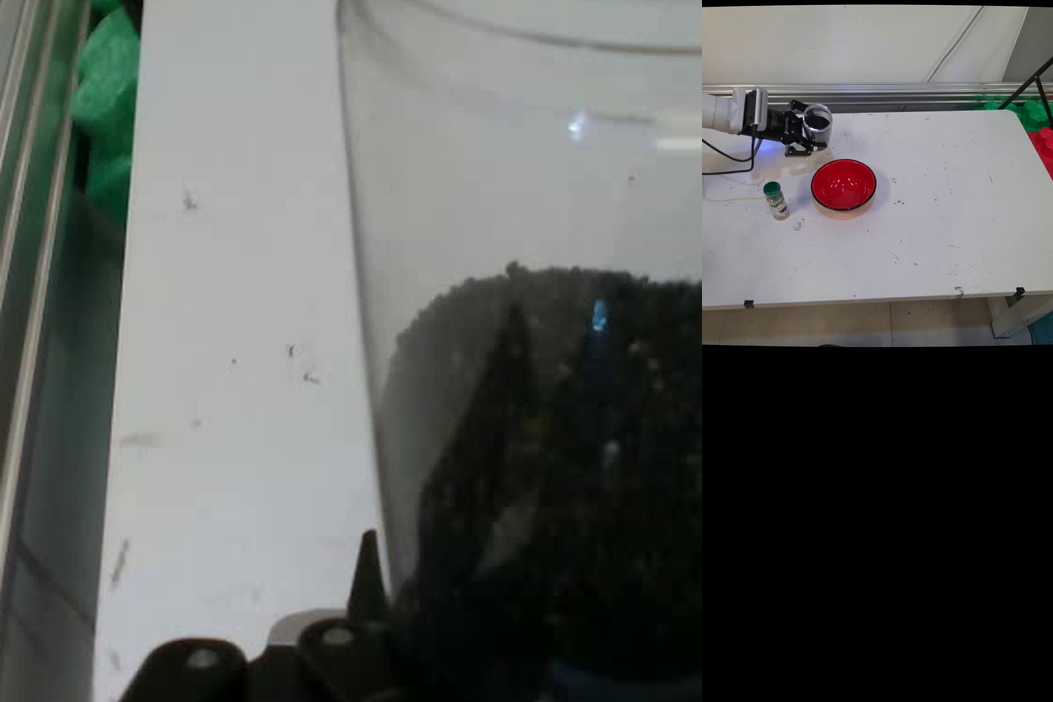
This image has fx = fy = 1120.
Is pixel [278, 141] out past 1000 millimetres from the camera? (yes/no)
No
Is pixel [78, 51] out past 500 millimetres from the camera? (yes/no)
Yes
Is pixel [71, 78] out past 600 millimetres from the camera? (yes/no)
Yes
Is pixel [363, 437] out past 900 millimetres from the camera? (yes/no)
No
Is pixel [140, 233] out past 800 millimetres from the camera? (yes/no)
No
Is pixel [161, 272] out past 200 millimetres from the camera? (yes/no)
Yes
